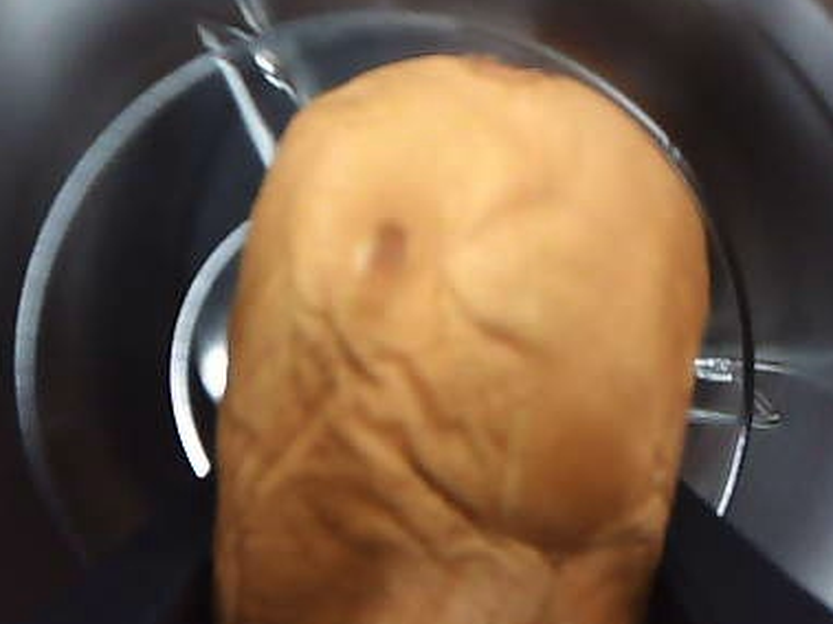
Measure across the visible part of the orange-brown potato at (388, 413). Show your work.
Physical size ≈ 4.4 cm
Opposite edges: (227, 390), (680, 457)
Size in pixels = √((680 − 227)² + (457 − 390)²) = 458 px
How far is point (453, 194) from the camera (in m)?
0.090
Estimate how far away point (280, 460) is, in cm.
8.7
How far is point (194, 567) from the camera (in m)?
0.089
